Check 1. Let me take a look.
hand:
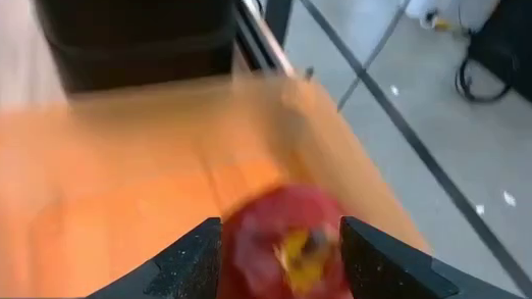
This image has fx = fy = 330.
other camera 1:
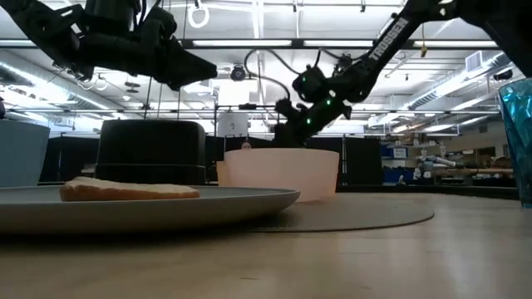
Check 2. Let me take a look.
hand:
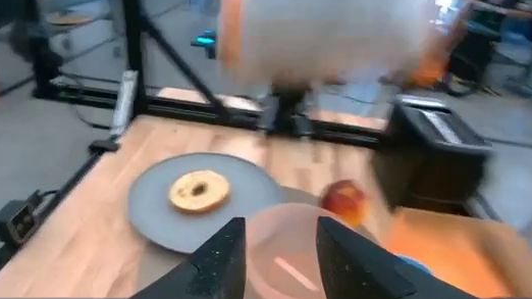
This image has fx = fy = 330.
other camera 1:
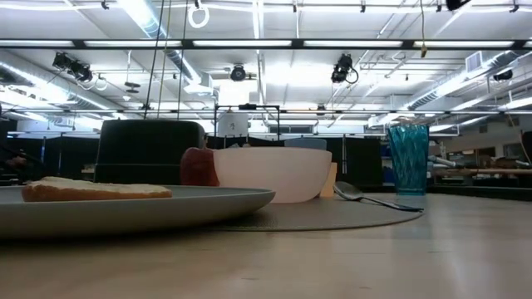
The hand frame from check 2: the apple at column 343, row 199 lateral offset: right by 5.1 inches
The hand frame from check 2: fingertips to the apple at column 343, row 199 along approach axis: 14.7 inches
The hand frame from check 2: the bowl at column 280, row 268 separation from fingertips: 15.5 inches
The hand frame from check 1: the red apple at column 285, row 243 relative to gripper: right by 0.1 inches, down by 0.4 inches, forward by 0.3 inches
